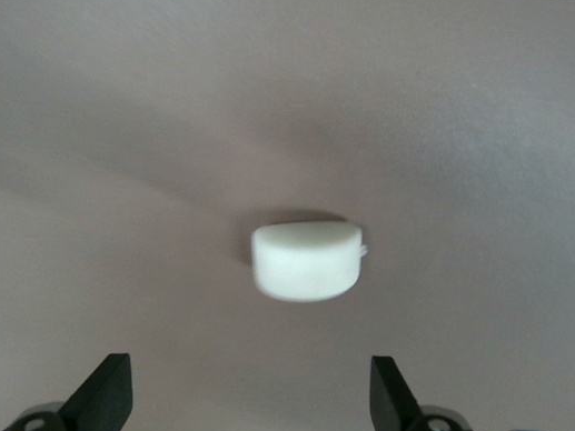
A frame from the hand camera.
[INFO] depth reading for the bun at [308, 262] (centimeters): 23.7
[INFO] distance from pixel [125, 186] to the bun at [308, 262] (centimeters): 11.8
[INFO] more remote of pixel [10, 190] and pixel [205, 408]: pixel [205, 408]
[INFO] pixel [531, 34] / pixel [211, 99] distance (centimeters): 17.2
[INFO] pixel [211, 99] camera distance (centimeters): 23.7
